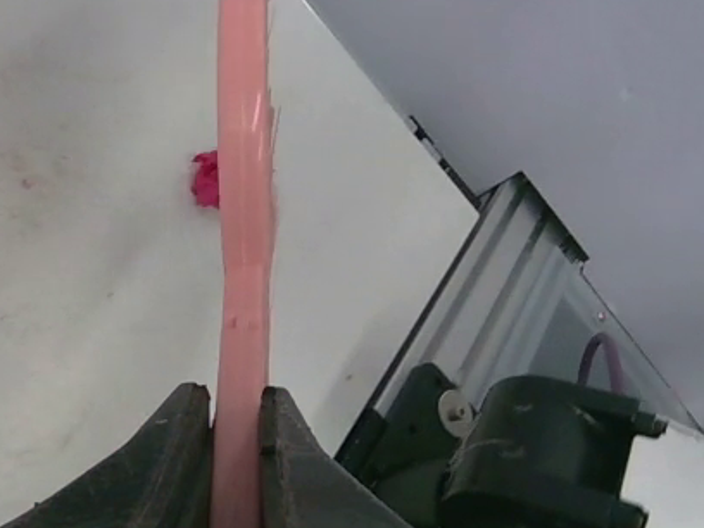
How far apart are the spot at (263, 180) and the spot at (487, 451) in real space, point to point (centimeters)? Just the number. Answer: 20.9
How far apart are the spot at (50, 326) and the spot at (477, 368) in real space, point to point (centimeters)? Just the number. Answer: 29.0
How far apart are the spot at (656, 204) and the spot at (99, 383) in real space, point to point (centimeters)? Just the number. Answer: 42.8
Which is closest to the camera between the spot at (487, 451) and the spot at (69, 502)? Answer: spot at (69, 502)
distance from camera to the spot at (477, 368) (centimeters)? Just the number. Answer: 51.3
